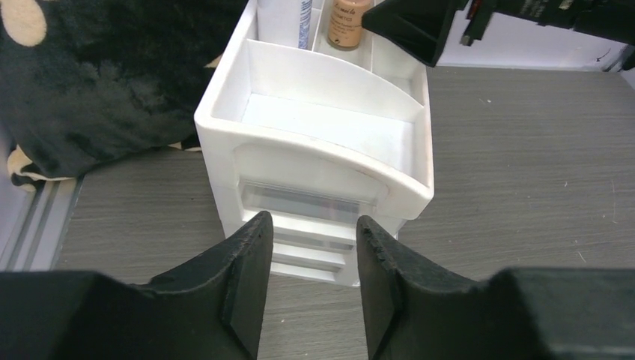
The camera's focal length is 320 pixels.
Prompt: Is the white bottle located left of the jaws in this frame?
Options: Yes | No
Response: Yes

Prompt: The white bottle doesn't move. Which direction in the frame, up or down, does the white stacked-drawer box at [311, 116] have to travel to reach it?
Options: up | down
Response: up

